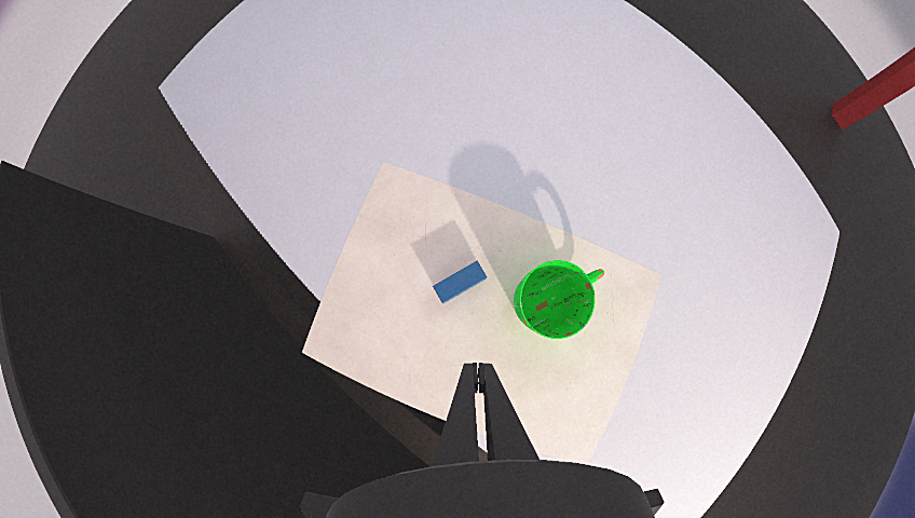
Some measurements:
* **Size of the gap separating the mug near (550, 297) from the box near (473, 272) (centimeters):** 4.0cm
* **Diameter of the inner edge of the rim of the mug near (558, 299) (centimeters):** 8.7cm
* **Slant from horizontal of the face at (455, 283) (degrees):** 0 degrees
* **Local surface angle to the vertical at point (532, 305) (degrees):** 90 degrees
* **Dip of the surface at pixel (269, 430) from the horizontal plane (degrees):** 90 degrees
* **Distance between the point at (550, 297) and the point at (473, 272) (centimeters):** 11.3cm
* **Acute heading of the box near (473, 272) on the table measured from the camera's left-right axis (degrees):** 30 degrees
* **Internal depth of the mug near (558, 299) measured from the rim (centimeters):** 7.4cm
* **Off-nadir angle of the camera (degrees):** 8 degrees
